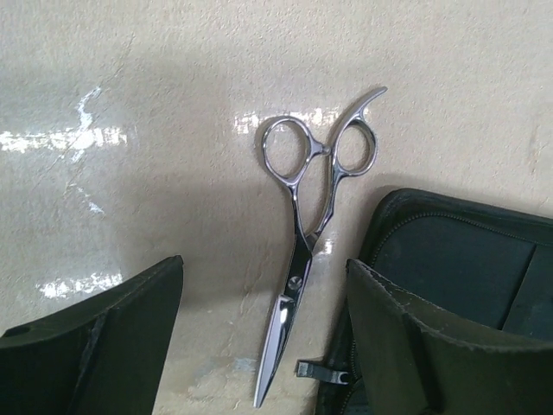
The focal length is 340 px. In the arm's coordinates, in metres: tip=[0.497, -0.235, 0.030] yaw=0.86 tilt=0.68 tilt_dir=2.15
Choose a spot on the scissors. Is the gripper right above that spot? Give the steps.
Scissors: pixel (285, 310)
Spot straight below the gripper: (259, 257)
Offset right in the image ≈ 0.012 m
Offset up in the image ≈ -0.026 m
Image right, in the arm's axes = (cos(yaw), sin(yaw)) = (cos(0.86), sin(0.86)) = (0.652, 0.758)
Image up, in the arm's axes = (-sin(yaw), cos(yaw)) = (-0.758, 0.652)
Move = offset right * image right + offset up * image up = 0.012 * (0.652, 0.758) + (-0.026) * (-0.758, 0.652) = (0.028, -0.008) m
New position = tip + move = (0.497, -0.235) + (0.028, -0.008) = (0.525, -0.243) m
Length of the move = sqrt(0.028^2 + (-0.008)^2) = 0.029 m
Lined up (within 0.02 m)? 0.029 >= 0.02, so no
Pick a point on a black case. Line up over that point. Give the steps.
Black case: pixel (477, 259)
Spot straight below the gripper: (259, 257)
Offset right in the image ≈ 0.112 m
Offset up in the image ≈ -0.005 m
Image right, in the arm's axes = (cos(yaw), sin(yaw)) = (cos(0.86), sin(0.86)) = (0.652, 0.758)
Image up, in the arm's axes = (-sin(yaw), cos(yaw)) = (-0.758, 0.652)
Move = offset right * image right + offset up * image up = 0.112 * (0.652, 0.758) + (-0.005) * (-0.758, 0.652) = (0.077, 0.082) m
New position = tip + move = (0.497, -0.235) + (0.077, 0.082) = (0.574, -0.153) m
Length of the move = sqrt(0.077^2 + 0.082^2) = 0.112 m
Lined up to begin with (within 0.02 m)? 0.112 >= 0.02, so no
